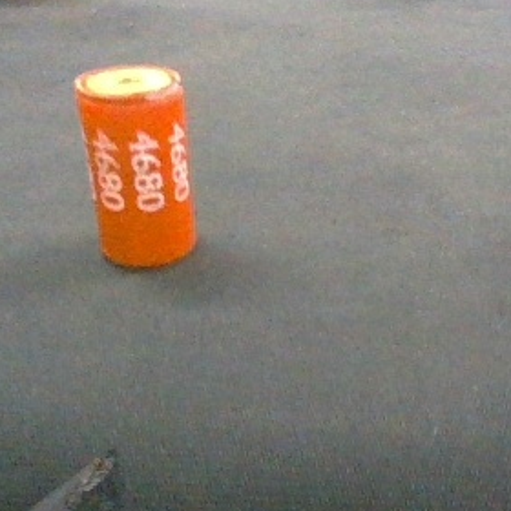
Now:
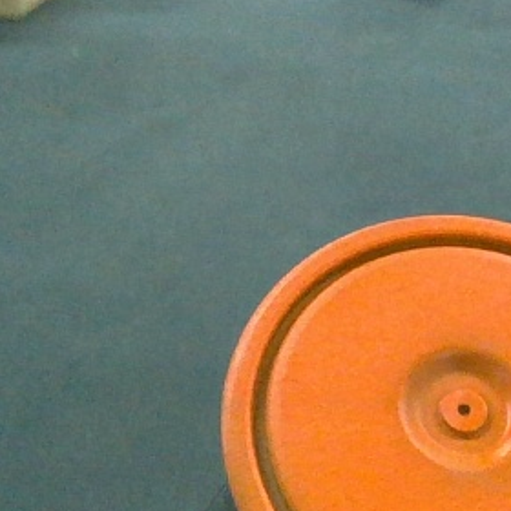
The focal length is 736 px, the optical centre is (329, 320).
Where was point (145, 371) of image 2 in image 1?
hidden
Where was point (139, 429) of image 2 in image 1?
hidden
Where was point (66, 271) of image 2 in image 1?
[64, 109]
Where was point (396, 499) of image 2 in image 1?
out of view
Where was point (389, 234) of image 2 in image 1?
moved
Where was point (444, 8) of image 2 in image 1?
out of view
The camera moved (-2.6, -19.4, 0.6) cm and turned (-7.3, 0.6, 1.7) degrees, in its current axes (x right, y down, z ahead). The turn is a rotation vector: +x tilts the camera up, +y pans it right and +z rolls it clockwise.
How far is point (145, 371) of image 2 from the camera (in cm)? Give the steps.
Match in image 1: hidden, so can't triangulate
Depth ≈ 45.1 cm
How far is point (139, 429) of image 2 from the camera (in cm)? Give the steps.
Match in image 1: hidden, so can't triangulate
Depth ≈ 41.2 cm
